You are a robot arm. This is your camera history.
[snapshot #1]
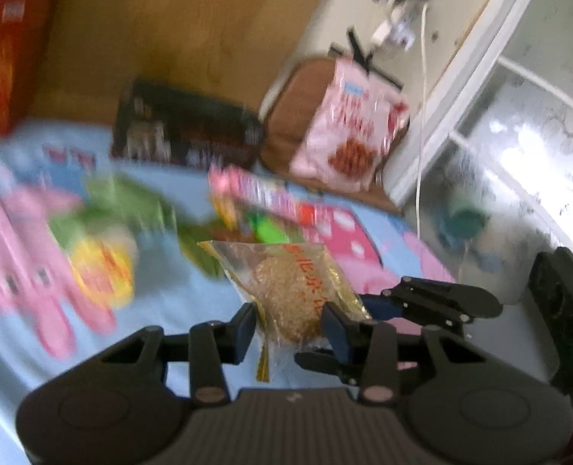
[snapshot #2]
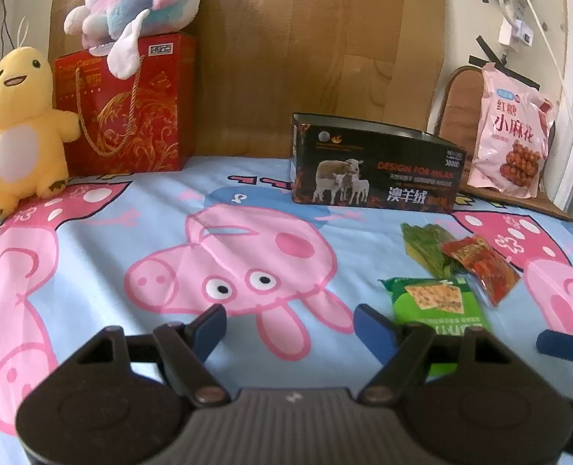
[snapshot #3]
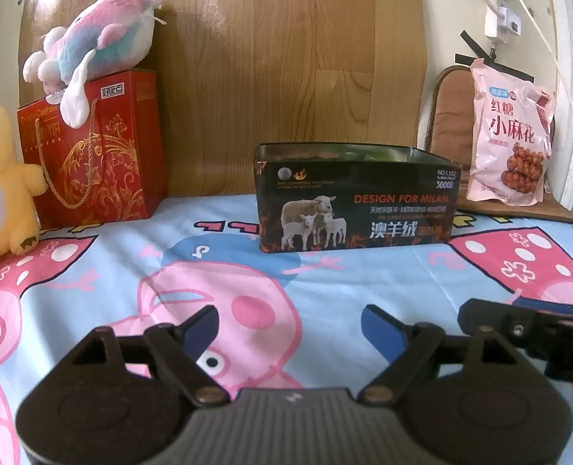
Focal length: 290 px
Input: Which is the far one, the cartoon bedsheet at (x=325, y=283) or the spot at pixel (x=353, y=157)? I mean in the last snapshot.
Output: the spot at pixel (x=353, y=157)
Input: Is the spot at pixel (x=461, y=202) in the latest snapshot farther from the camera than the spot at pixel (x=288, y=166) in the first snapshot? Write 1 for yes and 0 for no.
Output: 0
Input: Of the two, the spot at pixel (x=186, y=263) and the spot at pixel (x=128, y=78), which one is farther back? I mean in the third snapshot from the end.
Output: the spot at pixel (x=128, y=78)
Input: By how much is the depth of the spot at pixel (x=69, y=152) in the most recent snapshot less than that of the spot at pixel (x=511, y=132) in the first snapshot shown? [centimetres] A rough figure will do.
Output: 22 cm
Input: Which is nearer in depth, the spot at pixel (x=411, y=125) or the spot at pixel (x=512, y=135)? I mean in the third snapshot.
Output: the spot at pixel (x=512, y=135)
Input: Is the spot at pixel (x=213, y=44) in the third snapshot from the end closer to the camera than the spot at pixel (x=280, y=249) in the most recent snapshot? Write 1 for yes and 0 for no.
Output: 0
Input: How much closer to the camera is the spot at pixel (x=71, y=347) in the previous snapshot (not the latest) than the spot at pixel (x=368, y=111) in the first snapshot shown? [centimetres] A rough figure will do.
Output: 36 cm
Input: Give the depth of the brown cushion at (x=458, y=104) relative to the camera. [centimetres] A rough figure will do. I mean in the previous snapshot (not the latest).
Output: about 42 cm
